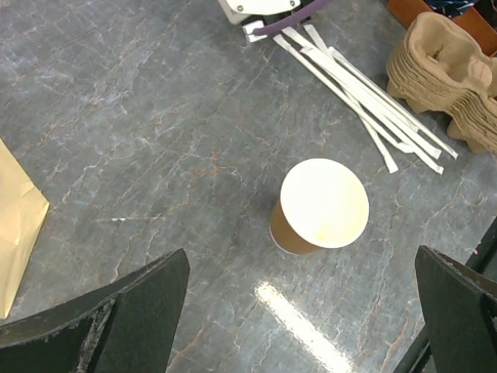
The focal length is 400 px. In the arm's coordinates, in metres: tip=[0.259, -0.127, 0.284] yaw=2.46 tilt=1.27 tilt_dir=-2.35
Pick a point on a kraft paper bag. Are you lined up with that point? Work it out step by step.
Kraft paper bag: at (8, 207)
Where the gripper would land if lowered vertically: (219, 326)
Error right in the picture: about -0.171 m
Error up in the picture: about 0.074 m
Picture right, in the arm's axes = (cos(yaw), sin(yaw)) = (cos(2.46), sin(2.46)) = (-0.777, 0.630)
Picture up, in the arm's axes = (-sin(yaw), cos(yaw)) = (-0.630, -0.777)
Move = error right * picture right + error up * picture up = -0.171 * (-0.777, 0.630) + 0.074 * (-0.630, -0.777) = (0.086, -0.165) m
Goal = tip + move = (0.259, -0.127) + (0.086, -0.165) = (0.345, -0.292) m
Distance to move = sqrt(0.086^2 + (-0.165)^2) = 0.186 m
Lined up (within 0.02 m)? 0.186 >= 0.02, so no
